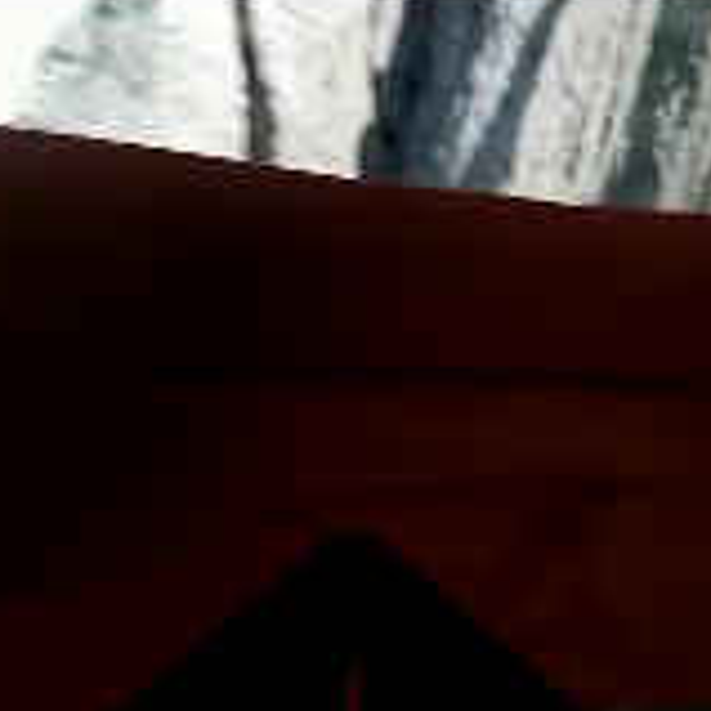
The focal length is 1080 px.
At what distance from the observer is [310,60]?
30.0cm

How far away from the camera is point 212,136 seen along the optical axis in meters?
0.284

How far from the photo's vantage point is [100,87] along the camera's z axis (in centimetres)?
26.3

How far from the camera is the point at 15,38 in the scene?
0.814 ft

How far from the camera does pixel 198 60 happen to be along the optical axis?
27.7 cm

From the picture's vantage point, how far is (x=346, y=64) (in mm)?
310

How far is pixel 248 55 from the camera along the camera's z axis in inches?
11.28

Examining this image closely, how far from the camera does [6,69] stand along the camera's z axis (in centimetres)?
24.9
